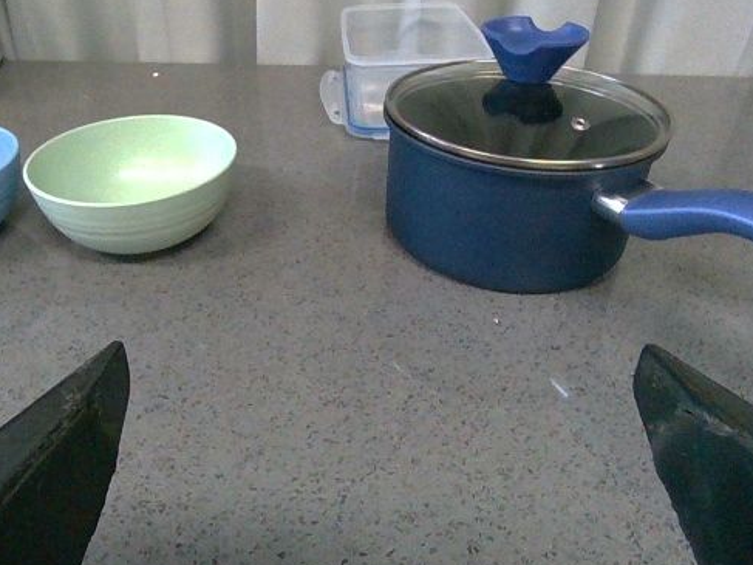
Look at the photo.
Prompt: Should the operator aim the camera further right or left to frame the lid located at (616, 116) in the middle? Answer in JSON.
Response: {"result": "right"}

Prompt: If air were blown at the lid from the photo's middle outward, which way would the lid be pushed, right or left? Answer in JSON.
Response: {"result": "right"}

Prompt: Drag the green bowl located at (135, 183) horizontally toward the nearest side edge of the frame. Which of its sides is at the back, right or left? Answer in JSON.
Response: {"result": "right"}

